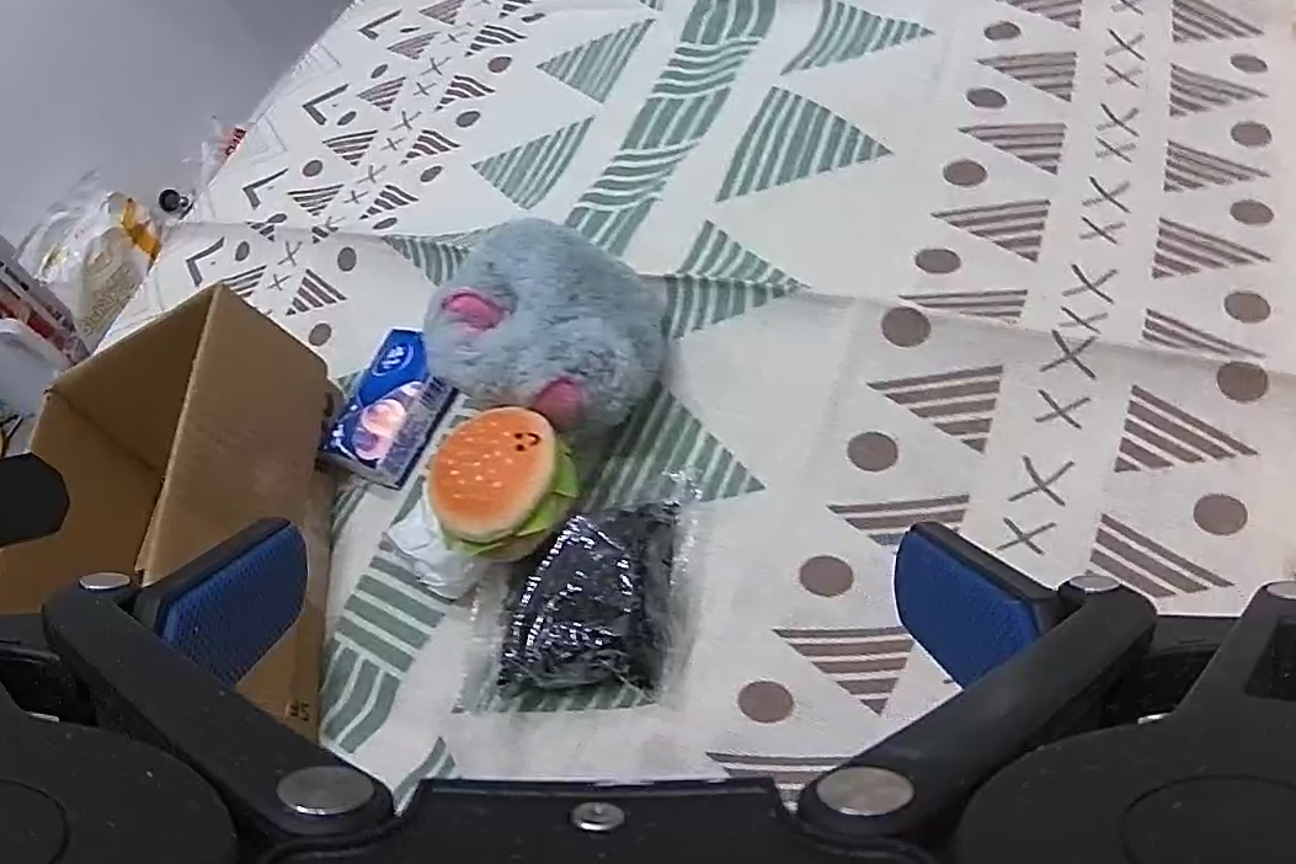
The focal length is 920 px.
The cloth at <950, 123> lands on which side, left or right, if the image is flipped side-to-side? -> Left
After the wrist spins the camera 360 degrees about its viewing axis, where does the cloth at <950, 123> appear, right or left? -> Right
